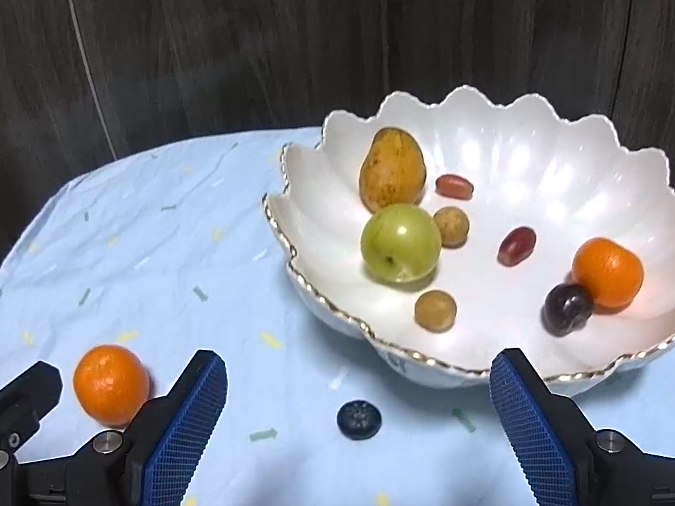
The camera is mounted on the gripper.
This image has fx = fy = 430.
If you read the photo like a line of English text, does the white scalloped bowl located at (546,173) come after or before the middle?
after

The white scalloped bowl located at (546,173) would linger in the frame longest under a pan in which direction, right or left?
right

